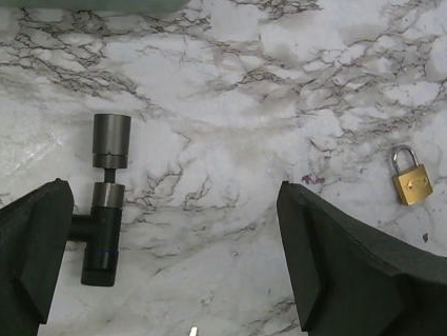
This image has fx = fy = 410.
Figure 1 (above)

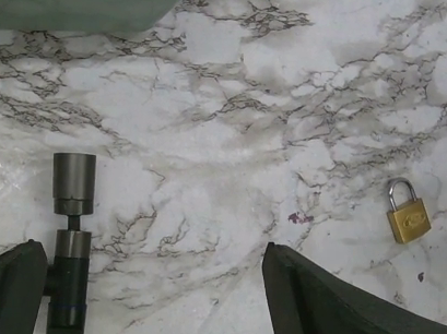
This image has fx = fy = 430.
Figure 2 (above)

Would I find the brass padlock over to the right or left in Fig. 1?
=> right
